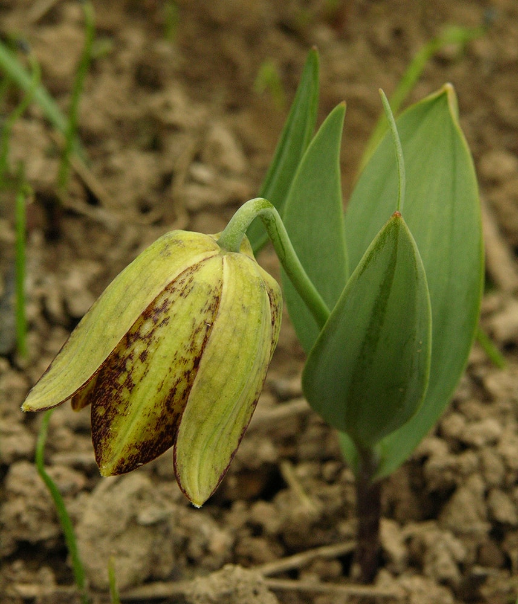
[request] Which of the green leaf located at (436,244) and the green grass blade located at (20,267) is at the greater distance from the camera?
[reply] The green grass blade.
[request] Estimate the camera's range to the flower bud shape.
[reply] Somewhere near 0.111 m.
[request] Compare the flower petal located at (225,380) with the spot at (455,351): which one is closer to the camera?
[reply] Pretty sure it's the flower petal located at (225,380).
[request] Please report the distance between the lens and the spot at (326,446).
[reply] The camera is 0.170 m from the spot at (326,446).
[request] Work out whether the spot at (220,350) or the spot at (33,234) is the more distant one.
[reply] The spot at (33,234) is further away.
